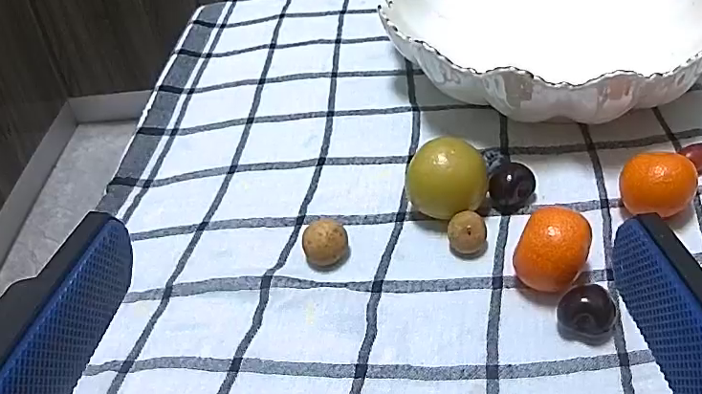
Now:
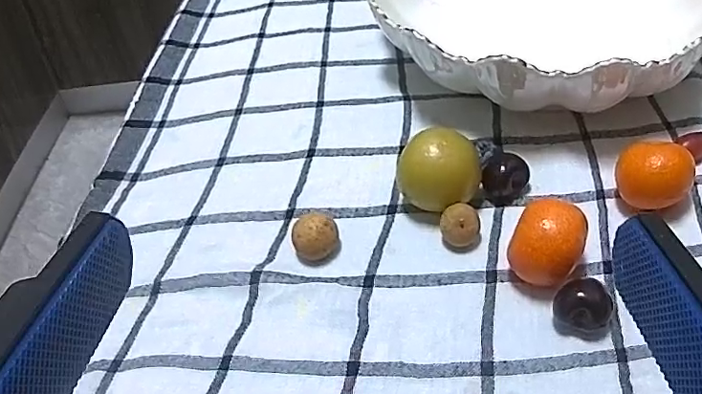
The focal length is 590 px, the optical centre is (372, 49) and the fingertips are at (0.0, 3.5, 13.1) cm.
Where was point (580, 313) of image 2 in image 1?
[583, 318]
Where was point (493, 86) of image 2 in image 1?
[500, 97]
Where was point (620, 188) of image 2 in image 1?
[624, 198]
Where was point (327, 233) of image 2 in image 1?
[337, 240]
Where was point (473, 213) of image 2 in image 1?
[480, 221]
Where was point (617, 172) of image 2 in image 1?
[621, 182]
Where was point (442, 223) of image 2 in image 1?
[449, 230]
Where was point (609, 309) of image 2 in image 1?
[612, 314]
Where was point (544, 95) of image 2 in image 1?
[550, 106]
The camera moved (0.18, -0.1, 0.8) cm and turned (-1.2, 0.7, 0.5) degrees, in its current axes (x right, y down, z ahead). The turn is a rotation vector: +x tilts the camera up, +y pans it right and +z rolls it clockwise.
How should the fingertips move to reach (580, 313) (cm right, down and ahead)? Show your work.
Same point in image 1: (583, 318)
Lens distortion: too large to triangulate
Estimated depth: about 23.6 cm
Right of the camera: about 9.4 cm
Down from the camera: about 11.9 cm
Offset = (right, down, depth) - fingertips = (9.4, 11.9, 23.6) - (0.0, 3.5, 13.1) = (9.4, 8.4, 10.5) cm
Between the fingers? no
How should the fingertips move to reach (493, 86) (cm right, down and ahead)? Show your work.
Same point in image 1: (500, 97)
Lens distortion: small
With the camera's turn undone = (500, 97) rotated by (1.2, -0.7, -0.5) degrees = (493, 83)
Shift in y = 83 - 86 = -3 px, too small to triangulate
Estimated depth: about 34.7 cm
Right of the camera = (x - centre x) * depth / focal length = (493 - 372) * 34.7 / 590 = 7.1 cm
Down from the camera = (y - centre y) * depth / focal length = (86 - 49) * 34.7 / 590 = 2.2 cm
Offset = (right, down, depth) - fingertips = (7.1, 2.2, 34.7) - (0.0, 3.5, 13.1) = (7.1, -1.3, 21.6) cm
Between the fingers? no
